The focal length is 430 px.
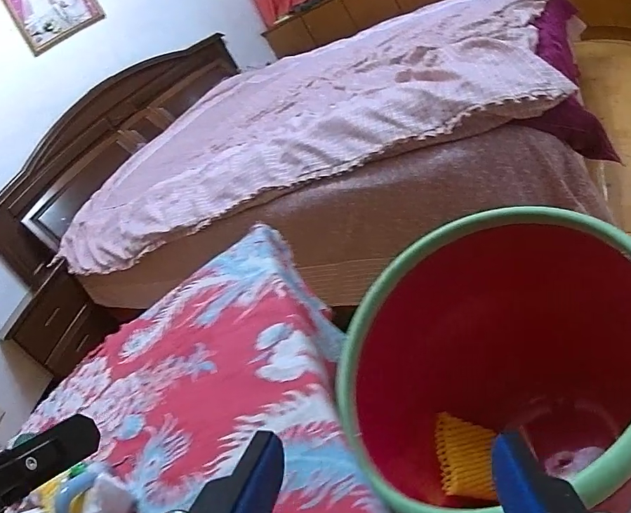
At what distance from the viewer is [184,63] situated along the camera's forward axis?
2.66 meters

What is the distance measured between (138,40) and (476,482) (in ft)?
9.84

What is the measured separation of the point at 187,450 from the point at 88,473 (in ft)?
0.32

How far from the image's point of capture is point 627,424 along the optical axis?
12.30 inches

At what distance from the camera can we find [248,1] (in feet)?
10.34

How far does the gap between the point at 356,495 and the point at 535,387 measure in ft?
1.00

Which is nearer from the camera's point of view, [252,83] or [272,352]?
[272,352]

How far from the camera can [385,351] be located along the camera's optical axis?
1.138 feet

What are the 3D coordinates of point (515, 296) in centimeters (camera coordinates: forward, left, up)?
(34.5, -17.3, -3.1)

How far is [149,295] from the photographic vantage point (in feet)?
4.81

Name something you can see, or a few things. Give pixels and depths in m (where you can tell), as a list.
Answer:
- bin [601,344]: 0.319 m
- yellow foam net [462,456]
- white wad [570,463]

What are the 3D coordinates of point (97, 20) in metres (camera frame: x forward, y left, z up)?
(2.180, 1.420, 1.530)

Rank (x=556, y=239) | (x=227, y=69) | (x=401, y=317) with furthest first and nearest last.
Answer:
1. (x=227, y=69)
2. (x=401, y=317)
3. (x=556, y=239)

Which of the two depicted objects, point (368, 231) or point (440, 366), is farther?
point (368, 231)

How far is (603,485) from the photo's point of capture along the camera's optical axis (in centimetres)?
13.9

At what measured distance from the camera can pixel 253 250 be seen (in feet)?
1.54

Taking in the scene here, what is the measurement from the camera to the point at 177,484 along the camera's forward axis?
0.26m

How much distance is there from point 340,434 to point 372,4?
3179 mm
